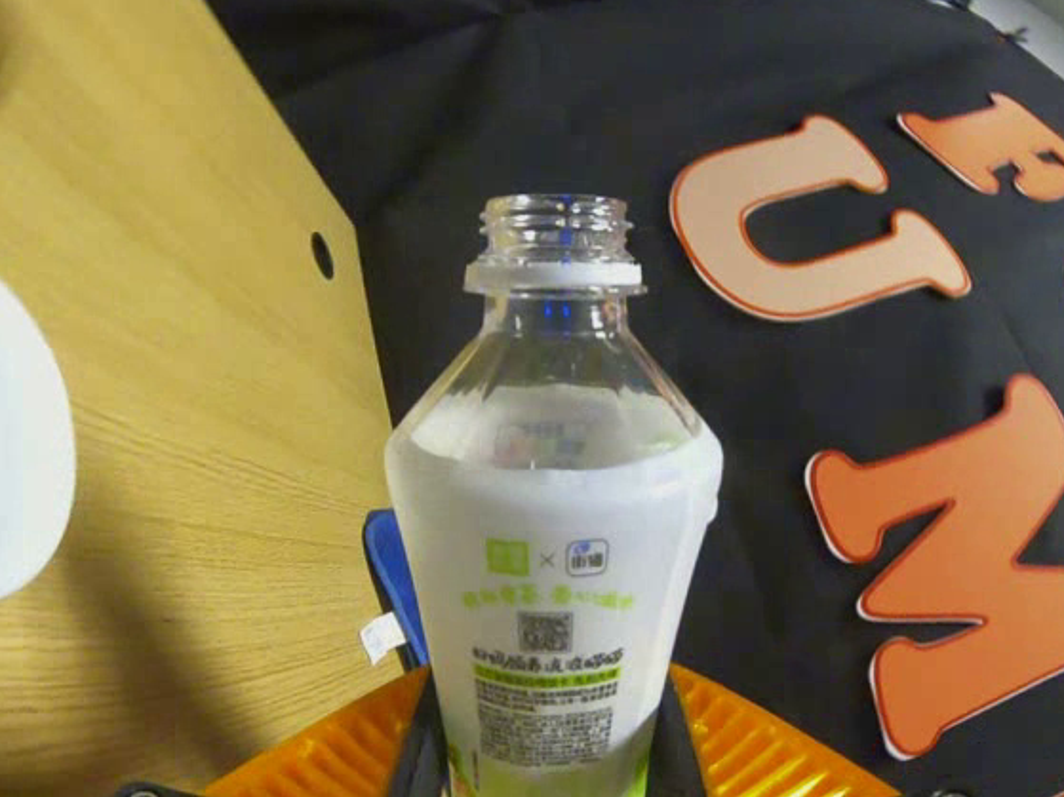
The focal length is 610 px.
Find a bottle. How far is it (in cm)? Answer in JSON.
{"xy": [552, 447], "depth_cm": 8.5}
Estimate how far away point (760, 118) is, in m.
0.604
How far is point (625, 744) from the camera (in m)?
0.104
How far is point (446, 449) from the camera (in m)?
0.087
